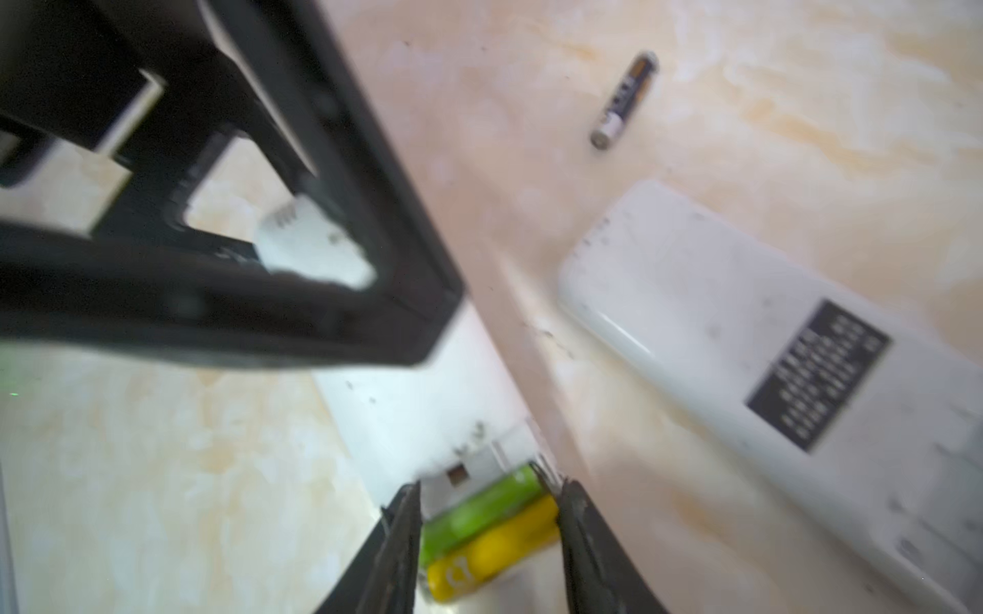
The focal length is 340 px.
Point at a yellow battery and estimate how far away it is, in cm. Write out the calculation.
Pixel: (458, 572)
Edge pixels: (484, 532), (505, 568)
Size in pixels = sqrt((505 - 484)^2 + (568 - 532)^2) = 42 px
True size ≈ 1.1 cm
Depth = focal length * true size / size in pixels = 340 * 1.1 / 42 = 8.9 cm
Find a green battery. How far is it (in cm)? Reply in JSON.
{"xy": [499, 502], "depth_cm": 9.7}
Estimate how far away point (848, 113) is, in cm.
12.7
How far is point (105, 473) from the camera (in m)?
0.15
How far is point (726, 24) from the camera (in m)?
0.15
